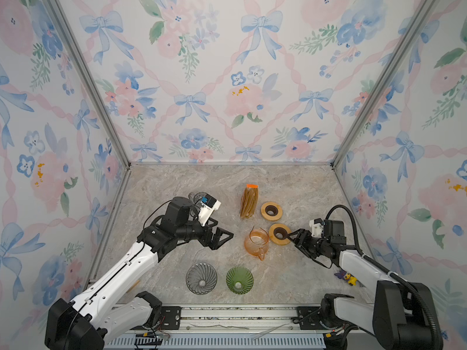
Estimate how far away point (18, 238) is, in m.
0.58
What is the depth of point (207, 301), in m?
0.80
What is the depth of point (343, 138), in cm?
115.7
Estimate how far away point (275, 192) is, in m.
1.13
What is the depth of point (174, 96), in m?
0.98
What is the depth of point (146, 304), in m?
0.64
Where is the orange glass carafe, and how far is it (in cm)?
(254, 245), 95.2 cm
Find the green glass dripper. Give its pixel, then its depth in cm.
(239, 280), 82.7 cm
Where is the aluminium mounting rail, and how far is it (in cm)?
(175, 320), 75.0 cm
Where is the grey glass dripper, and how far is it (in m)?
(202, 278), 0.823 m
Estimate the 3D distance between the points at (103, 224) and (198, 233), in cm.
62.9
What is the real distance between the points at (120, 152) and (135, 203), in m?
0.32
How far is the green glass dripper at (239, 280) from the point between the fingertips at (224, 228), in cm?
24.1
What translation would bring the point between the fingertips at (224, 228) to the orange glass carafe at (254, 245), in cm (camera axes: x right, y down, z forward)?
13.9, 11.7, 21.5
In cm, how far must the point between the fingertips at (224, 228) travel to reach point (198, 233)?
11.8
